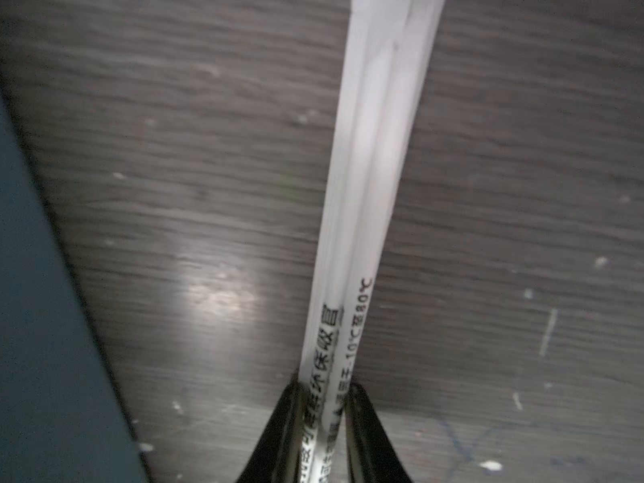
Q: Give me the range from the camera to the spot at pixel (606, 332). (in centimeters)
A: roughly 8.1 cm
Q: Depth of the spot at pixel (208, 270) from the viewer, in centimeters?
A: roughly 8.2 cm
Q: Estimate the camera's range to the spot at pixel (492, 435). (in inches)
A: roughly 3.8 in
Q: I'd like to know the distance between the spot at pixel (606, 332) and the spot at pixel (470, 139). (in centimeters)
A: roughly 7.4 cm
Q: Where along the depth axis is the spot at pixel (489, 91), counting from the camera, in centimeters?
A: roughly 6.5 cm
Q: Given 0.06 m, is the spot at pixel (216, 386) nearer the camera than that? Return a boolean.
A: false
